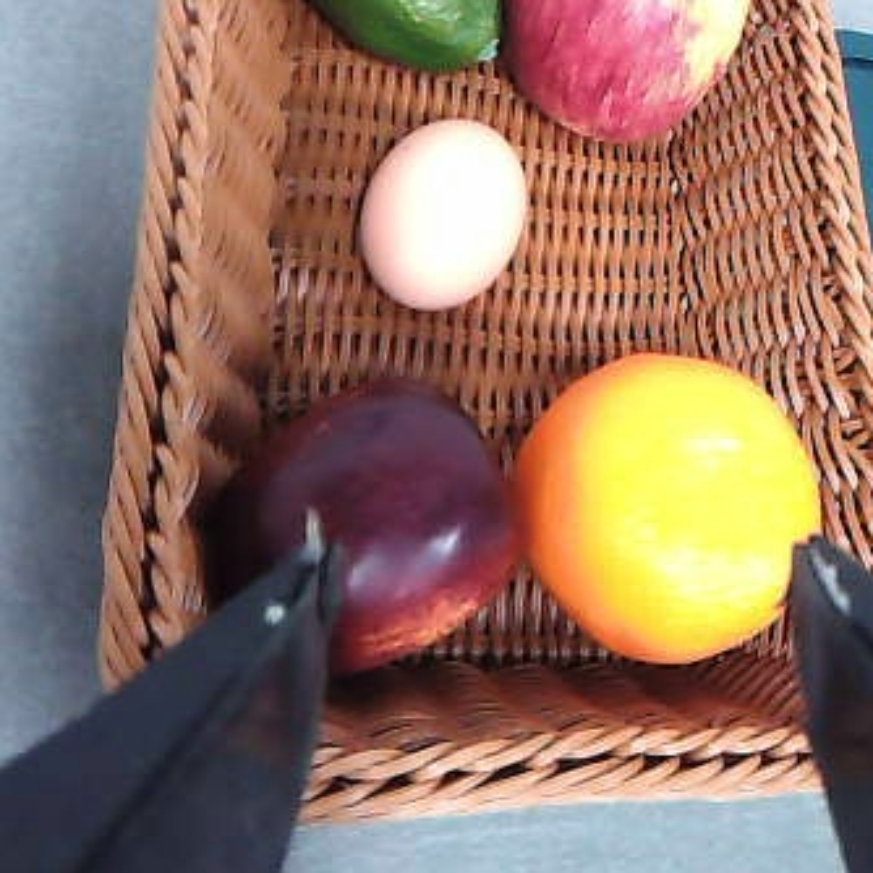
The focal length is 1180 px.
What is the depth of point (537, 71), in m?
0.355
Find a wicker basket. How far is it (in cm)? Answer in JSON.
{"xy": [712, 241], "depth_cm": 37.4}
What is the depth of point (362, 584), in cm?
24.8
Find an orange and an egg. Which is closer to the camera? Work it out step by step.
Orange: at (665, 490), depth ≈ 27.8 cm
Egg: at (445, 207), depth ≈ 31.3 cm
Depths: 27.8 < 31.3
Answer: orange
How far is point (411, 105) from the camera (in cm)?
36.8
